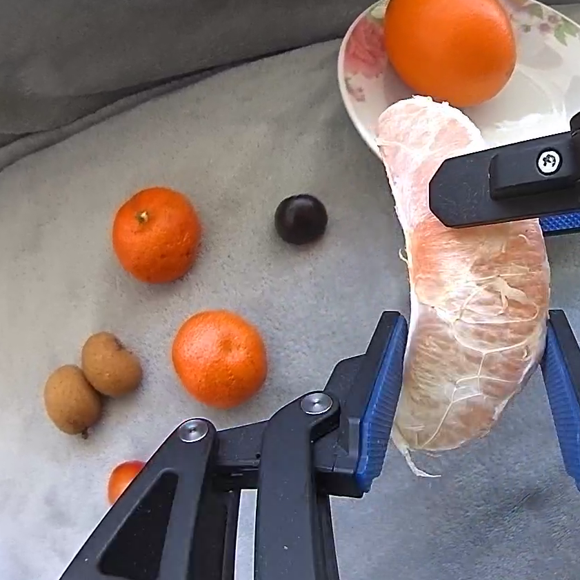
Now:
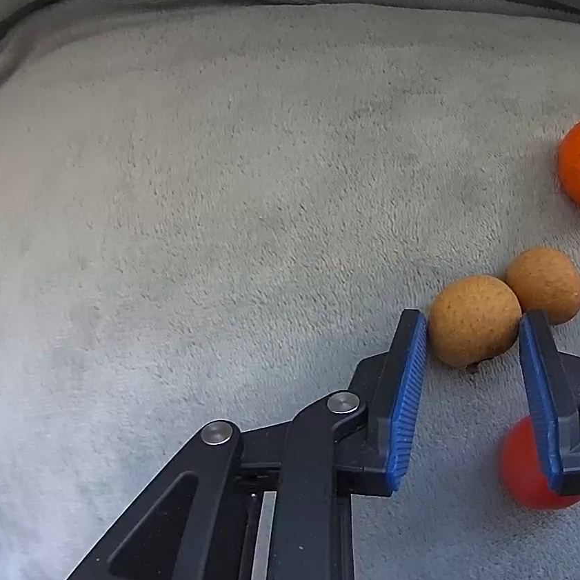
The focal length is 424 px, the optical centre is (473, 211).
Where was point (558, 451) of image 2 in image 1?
on the gripper
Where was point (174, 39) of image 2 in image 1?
out of view
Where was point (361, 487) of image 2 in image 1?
on the gripper
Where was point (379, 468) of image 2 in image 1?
on the gripper
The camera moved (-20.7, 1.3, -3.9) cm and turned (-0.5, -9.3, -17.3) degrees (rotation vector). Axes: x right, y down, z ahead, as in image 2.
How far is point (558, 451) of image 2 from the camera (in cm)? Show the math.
Same point in image 1: it moves with the camera, so can't triangulate
Estimated depth ≈ 6.8 cm
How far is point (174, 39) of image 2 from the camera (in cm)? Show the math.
Same point in image 1: out of view, so can't triangulate
Estimated depth ≈ 14.1 cm
